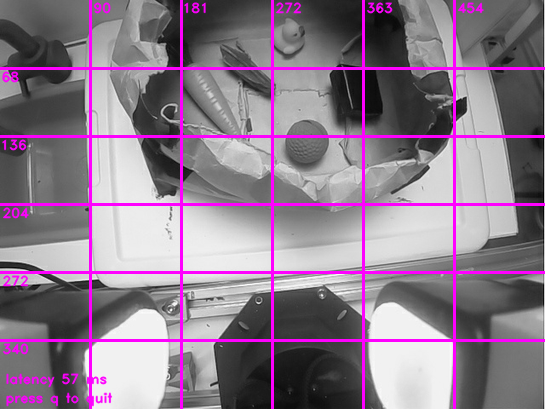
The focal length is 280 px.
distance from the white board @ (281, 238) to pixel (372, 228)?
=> The distance is about 3.6 inches.
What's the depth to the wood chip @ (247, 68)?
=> The depth is 10.9 inches.
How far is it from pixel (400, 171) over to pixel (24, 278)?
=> ~15.1 inches
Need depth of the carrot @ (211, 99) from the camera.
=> Approximately 10.7 inches.
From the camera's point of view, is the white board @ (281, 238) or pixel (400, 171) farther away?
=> Looks like the white board @ (281, 238).
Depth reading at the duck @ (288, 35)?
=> Estimated at 10.9 inches.
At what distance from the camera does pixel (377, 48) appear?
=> About 11.1 inches from the camera.
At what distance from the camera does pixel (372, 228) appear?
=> About 11.0 inches.
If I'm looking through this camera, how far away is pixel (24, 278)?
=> 11.5 inches from the camera.
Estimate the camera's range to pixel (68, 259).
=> Looks like 11.5 inches.
